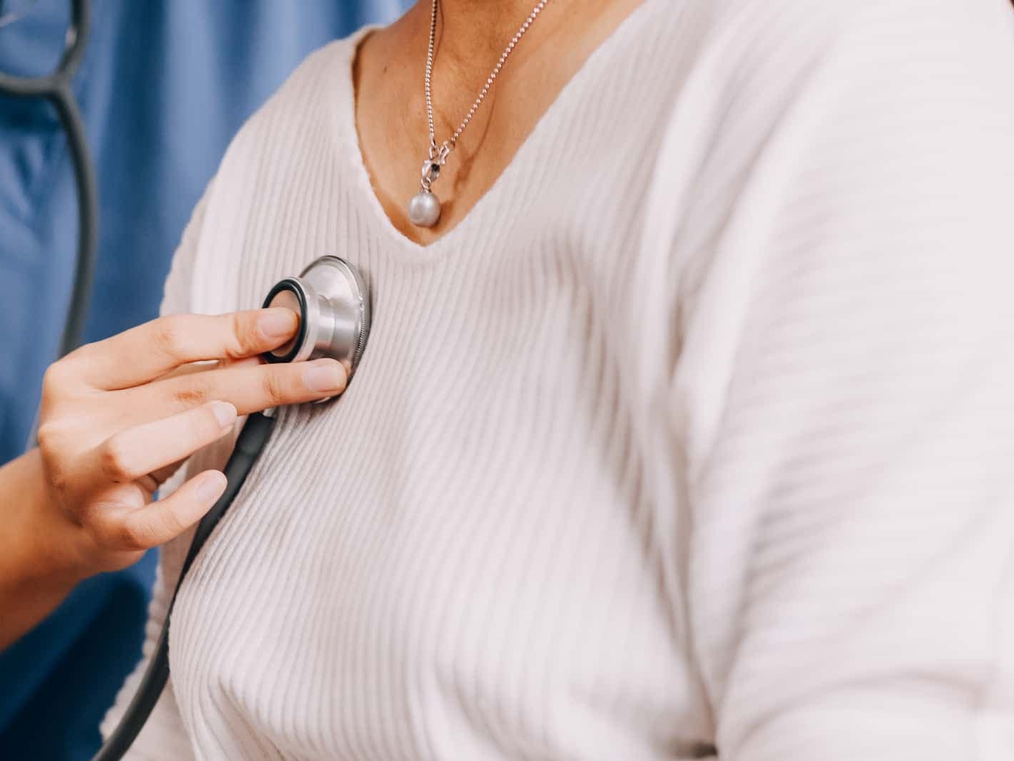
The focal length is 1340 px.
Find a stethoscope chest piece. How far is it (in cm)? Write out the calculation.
Pixel: (324, 313)
Opposite edges: (320, 358), (328, 256)
Span in the image = sqrt((328 - 320)^2 + (358 - 256)^2) = 102 px
Physical span ≈ 3.7 cm
Distance from the camera = focal length * physical span / span in the image = 1340 * 3.7 / 102 = 48.6 cm
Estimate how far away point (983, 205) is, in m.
0.338
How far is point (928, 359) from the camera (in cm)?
33.1
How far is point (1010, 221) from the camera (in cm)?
33.9
